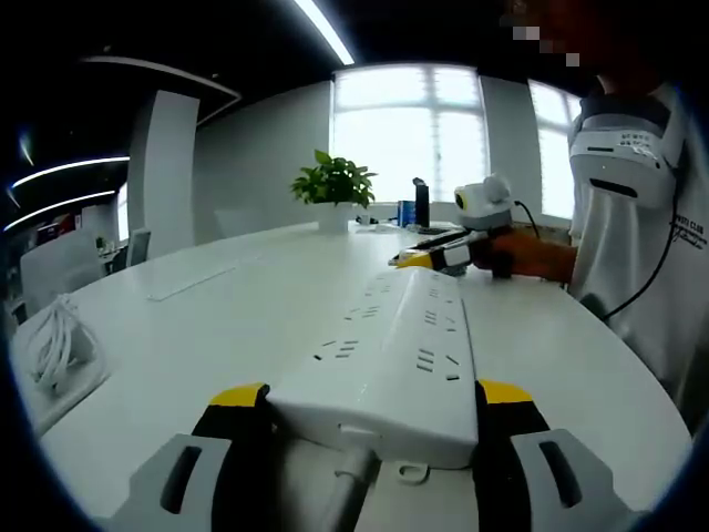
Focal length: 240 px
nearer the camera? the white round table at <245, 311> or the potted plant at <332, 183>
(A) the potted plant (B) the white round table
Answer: (B)
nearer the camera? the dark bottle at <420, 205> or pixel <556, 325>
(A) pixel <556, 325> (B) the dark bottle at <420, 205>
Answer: (A)
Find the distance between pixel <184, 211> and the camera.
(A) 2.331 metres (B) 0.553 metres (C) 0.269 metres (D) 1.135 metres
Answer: (A)
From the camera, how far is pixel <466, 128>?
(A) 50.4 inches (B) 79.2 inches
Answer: (B)
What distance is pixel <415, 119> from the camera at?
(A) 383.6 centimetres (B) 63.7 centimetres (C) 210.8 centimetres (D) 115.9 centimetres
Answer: (C)
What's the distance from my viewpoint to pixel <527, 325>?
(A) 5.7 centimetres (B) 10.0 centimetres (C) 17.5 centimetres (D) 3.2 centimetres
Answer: (C)
